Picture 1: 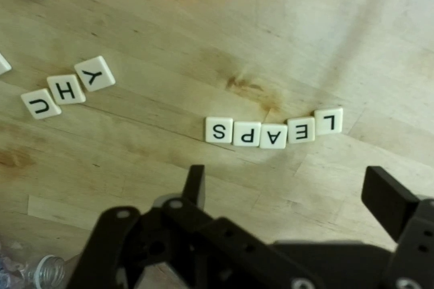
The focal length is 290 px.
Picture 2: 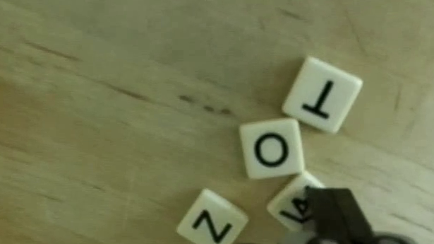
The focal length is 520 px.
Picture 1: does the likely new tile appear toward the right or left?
left
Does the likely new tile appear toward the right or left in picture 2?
right
